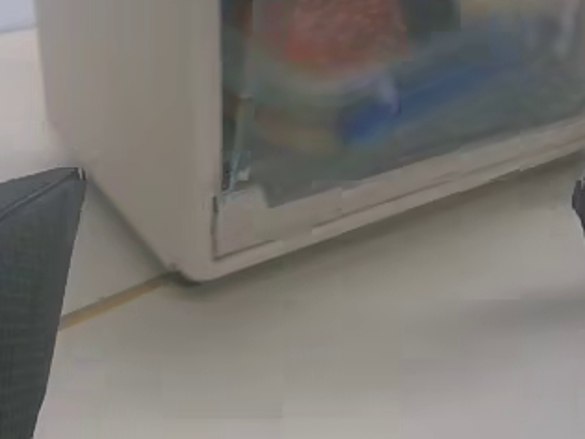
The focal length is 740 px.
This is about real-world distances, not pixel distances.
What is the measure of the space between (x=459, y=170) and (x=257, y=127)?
119 mm

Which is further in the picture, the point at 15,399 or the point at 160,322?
the point at 160,322

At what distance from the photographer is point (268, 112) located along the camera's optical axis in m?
0.28

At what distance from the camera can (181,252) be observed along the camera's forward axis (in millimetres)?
291

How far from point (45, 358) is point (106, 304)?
0.22 metres

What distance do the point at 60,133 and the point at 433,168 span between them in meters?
0.21

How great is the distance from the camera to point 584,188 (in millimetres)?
104

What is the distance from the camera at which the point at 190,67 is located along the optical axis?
0.25 metres

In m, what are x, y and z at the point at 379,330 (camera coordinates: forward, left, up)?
(0.298, -0.035, -0.044)

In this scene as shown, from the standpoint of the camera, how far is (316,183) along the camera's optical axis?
11.98 inches

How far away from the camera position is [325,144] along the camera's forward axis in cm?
30.0

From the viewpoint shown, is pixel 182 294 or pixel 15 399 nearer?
pixel 15 399

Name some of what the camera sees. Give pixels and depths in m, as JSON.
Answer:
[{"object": "food container", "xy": [327, 28], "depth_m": 0.277}]

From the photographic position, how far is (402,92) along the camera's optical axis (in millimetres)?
311

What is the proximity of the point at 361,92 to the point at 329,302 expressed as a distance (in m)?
0.09

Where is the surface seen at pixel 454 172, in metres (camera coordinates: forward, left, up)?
(0.350, -0.077, 0.023)

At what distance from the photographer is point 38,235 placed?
0.08 meters
